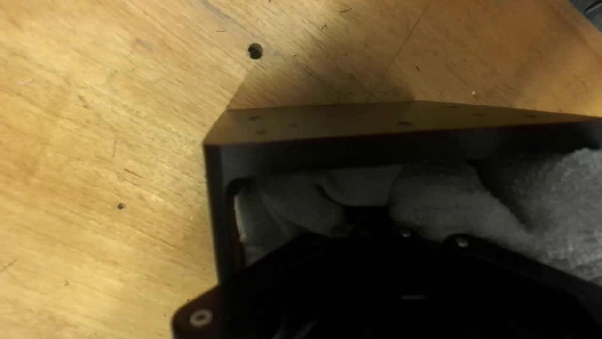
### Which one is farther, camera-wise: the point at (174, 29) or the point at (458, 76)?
point at (458, 76)

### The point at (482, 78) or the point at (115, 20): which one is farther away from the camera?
point at (482, 78)

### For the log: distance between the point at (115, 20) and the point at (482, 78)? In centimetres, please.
24.2

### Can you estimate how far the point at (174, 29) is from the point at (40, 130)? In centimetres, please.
10.1

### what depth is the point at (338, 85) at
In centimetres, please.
23.1

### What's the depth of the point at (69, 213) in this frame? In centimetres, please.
22.2

